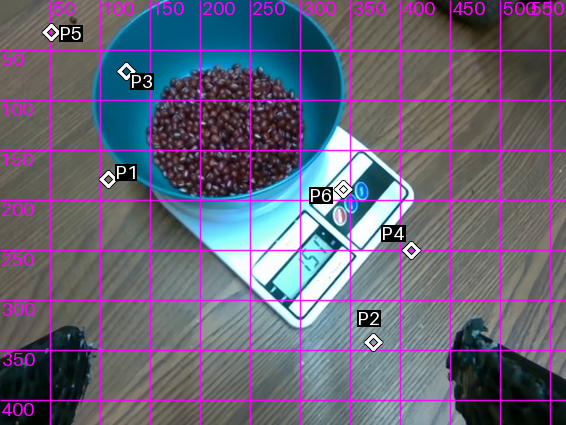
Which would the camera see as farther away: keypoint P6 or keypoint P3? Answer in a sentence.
Depth comparison of keypoint P6 and keypoint P3: the farther is keypoint P6.

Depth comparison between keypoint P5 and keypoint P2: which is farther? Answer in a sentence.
Measured from the camera, the farther of keypoint P5 and keypoint P2 is keypoint P5.

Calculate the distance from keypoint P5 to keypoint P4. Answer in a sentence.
The distance from keypoint P5 to keypoint P4 is 42.1 centimetres.

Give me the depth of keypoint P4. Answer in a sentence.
Relative to the camera, keypoint P4 sits at a depth of 32.3 centimetres.

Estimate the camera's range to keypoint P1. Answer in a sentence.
By my estimate, keypoint P1 is 34.2 centimetres from the camera.

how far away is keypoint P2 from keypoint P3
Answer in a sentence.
The straight-line distance between keypoint P3 and keypoint P2 is 27.5 centimetres.

